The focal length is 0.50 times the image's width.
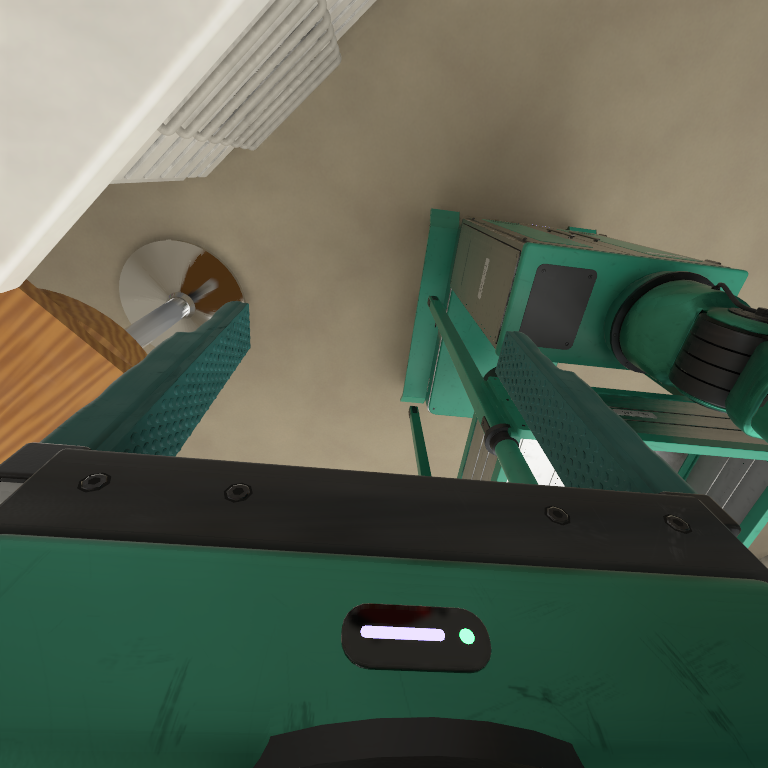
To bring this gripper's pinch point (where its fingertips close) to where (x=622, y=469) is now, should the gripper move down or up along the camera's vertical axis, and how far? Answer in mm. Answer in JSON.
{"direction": "down", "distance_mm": 47}

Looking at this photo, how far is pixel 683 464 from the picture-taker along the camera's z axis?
0.79m

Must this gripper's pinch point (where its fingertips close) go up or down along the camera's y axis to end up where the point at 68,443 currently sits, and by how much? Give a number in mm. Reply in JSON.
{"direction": "down", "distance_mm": 37}

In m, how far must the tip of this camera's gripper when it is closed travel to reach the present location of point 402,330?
1.35

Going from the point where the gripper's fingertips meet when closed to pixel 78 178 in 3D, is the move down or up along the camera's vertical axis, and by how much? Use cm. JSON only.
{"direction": "up", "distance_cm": 23.2}

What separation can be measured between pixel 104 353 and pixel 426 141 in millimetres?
1082

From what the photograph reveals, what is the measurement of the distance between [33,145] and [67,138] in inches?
1.70

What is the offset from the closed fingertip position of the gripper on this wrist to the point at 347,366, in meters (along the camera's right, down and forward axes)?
(-0.143, -0.047, 1.402)

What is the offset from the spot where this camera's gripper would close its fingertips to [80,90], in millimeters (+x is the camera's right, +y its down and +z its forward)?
(-342, -311, 251)

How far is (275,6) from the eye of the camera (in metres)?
0.61

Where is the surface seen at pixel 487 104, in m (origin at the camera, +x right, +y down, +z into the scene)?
(0.312, -0.843, 1.214)

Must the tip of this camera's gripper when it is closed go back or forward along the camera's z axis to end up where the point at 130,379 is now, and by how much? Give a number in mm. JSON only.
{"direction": "back", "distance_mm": 88}

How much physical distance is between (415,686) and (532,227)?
1158 millimetres

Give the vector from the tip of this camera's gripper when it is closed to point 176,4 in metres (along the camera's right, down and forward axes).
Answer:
(-0.217, -0.378, 0.219)

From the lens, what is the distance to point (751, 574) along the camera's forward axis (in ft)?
0.23

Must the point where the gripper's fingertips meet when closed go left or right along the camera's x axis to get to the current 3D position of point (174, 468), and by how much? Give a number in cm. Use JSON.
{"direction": "left", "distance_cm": 3.6}

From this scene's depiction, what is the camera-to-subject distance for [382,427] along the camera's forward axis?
5.741 feet

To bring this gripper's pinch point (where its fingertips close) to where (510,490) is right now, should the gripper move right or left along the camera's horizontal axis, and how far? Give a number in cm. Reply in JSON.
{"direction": "right", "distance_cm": 2.8}

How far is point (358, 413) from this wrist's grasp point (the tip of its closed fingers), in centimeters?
151.7

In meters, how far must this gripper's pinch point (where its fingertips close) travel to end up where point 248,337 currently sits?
0.07
